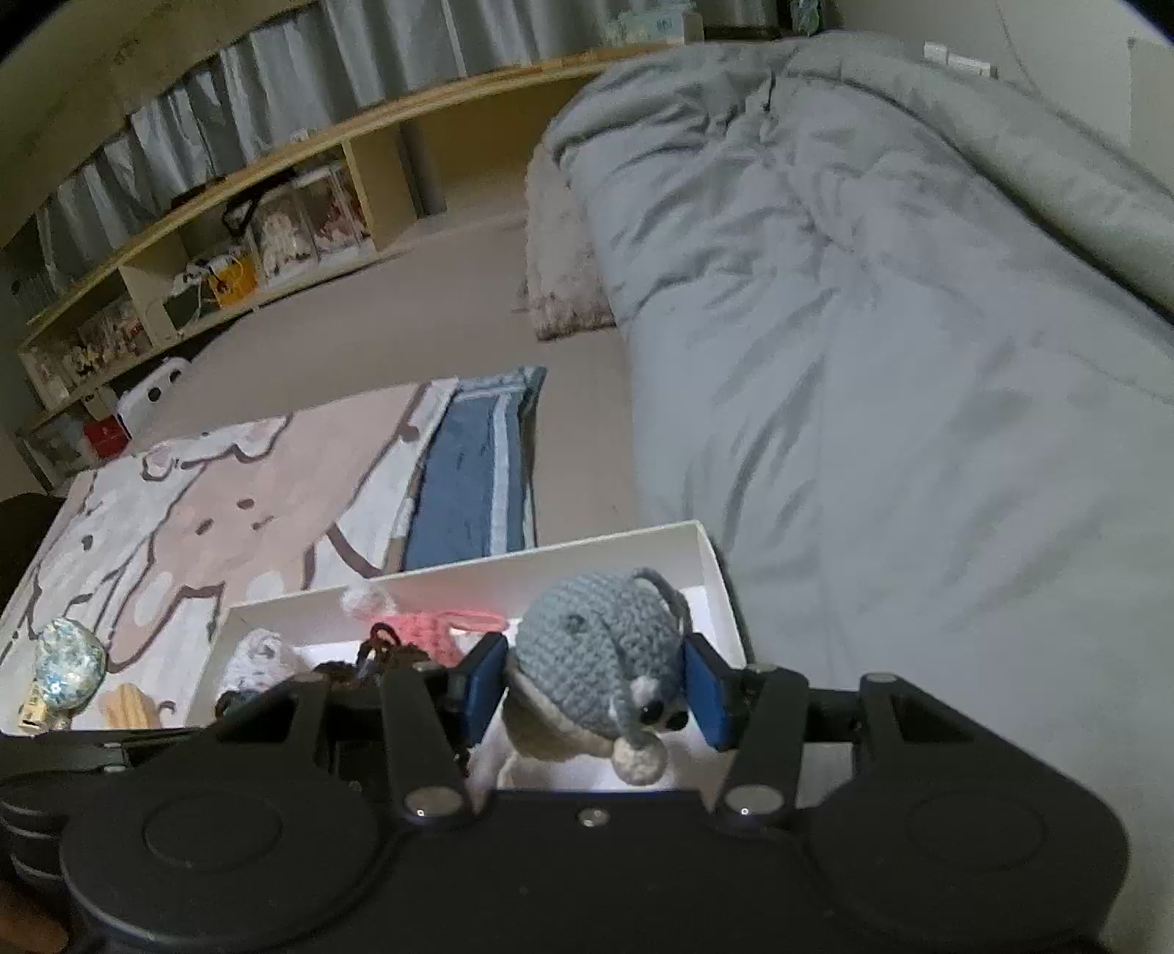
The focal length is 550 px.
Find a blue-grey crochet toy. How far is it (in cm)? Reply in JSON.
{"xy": [593, 671], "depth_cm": 11.5}
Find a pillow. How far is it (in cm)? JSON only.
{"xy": [564, 289], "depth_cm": 60.2}
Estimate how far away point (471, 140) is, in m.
0.99
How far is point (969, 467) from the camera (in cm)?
16.6
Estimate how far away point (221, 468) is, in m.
0.52
